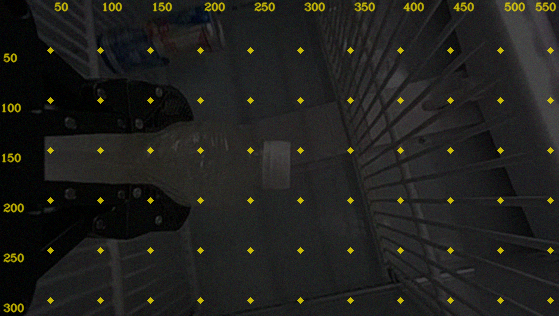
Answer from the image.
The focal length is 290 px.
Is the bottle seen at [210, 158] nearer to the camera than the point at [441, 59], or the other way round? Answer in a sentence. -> When the point at [441, 59] and the bottle seen at [210, 158] are compared by distance to the camera, the closer is the bottle seen at [210, 158].
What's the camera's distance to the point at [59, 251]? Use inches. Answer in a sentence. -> Along the camera's viewing axis, the point at [59, 251] is 4.1 inches out.
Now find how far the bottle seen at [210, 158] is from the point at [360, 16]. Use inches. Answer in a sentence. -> A string stretched from the point at [360, 16] to the bottle seen at [210, 158] would measure 8.0 inches.
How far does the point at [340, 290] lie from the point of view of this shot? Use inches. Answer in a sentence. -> Judging by eye, the point at [340, 290] is 16.0 inches from the camera.
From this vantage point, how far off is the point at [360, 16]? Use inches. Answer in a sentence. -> The distance from the camera to the point at [360, 16] is 10.4 inches.
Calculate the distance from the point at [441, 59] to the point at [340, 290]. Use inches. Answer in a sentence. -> Going straight from the point at [441, 59] to the point at [340, 290] covers 15.1 inches.
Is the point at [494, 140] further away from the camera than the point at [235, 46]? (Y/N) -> N
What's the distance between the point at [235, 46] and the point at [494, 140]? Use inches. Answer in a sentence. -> From the point at [235, 46] to the point at [494, 140] it is 17.0 inches.
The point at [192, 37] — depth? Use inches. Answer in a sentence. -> From the viewpoint of this photo, the point at [192, 37] is 12.2 inches away.
